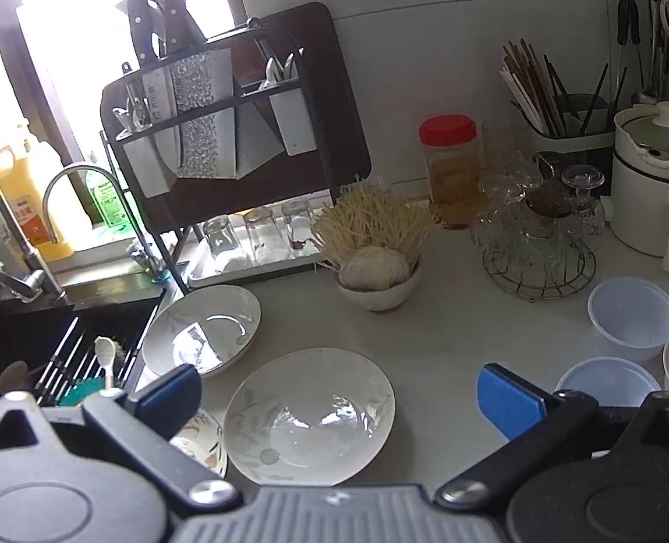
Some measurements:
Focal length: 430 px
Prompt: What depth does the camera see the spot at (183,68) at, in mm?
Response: 491mm

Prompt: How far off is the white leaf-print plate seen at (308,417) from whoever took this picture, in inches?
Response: 17.8in

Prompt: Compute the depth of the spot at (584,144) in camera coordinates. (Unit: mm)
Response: 570mm

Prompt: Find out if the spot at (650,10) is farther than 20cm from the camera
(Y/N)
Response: Y

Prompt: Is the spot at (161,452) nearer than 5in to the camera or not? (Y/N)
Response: Y

